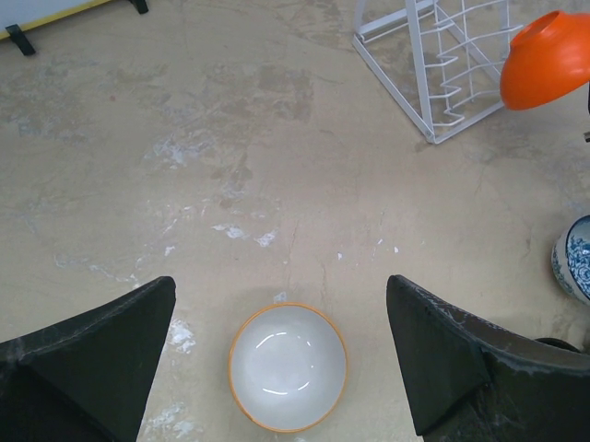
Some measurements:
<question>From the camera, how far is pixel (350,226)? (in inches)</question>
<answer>Close to 17.1 in.</answer>
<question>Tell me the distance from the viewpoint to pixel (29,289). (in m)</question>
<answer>Around 0.357 m.</answer>
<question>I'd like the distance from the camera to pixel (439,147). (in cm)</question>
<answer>It's 48.6 cm away.</answer>
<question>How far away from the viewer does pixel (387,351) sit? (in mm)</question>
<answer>Maybe 398 mm.</answer>
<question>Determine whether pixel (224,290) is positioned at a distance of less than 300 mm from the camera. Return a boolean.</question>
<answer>False</answer>
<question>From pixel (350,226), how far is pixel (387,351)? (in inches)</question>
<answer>I'd say 5.8 in.</answer>
